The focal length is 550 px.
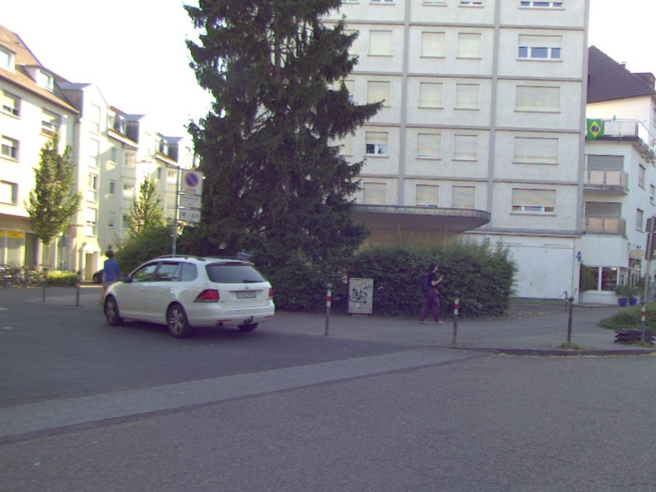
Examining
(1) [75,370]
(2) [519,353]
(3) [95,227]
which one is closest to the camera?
(1) [75,370]

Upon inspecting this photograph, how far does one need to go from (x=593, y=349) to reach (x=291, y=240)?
914 centimetres

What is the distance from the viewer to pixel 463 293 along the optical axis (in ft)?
57.7

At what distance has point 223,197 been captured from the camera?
18.7m

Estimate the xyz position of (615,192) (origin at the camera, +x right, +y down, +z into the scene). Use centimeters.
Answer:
(1875, -341, 3426)

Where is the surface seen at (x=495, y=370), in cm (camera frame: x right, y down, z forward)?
(251, 180, 795)

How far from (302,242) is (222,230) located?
2.36m

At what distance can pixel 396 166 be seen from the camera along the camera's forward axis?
1284 inches

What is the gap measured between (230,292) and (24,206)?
94.8ft

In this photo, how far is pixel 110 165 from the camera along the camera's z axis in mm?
51107

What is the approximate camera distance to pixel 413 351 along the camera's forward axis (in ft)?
31.1

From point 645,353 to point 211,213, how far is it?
13.2 m

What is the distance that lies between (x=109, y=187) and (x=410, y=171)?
30.5 m

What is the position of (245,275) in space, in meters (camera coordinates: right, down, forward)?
(-1.51, 0.54, 10.59)

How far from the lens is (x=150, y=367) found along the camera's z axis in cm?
755

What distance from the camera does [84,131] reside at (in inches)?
1844

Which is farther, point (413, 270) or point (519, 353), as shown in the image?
point (413, 270)

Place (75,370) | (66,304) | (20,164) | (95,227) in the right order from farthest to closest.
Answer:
1. (95,227)
2. (20,164)
3. (66,304)
4. (75,370)

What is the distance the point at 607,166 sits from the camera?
113 feet

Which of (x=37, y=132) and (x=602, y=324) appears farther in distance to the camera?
(x=37, y=132)

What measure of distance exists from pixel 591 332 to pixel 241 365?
9.56m

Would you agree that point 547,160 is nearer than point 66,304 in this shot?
No

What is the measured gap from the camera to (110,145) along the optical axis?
2029 inches
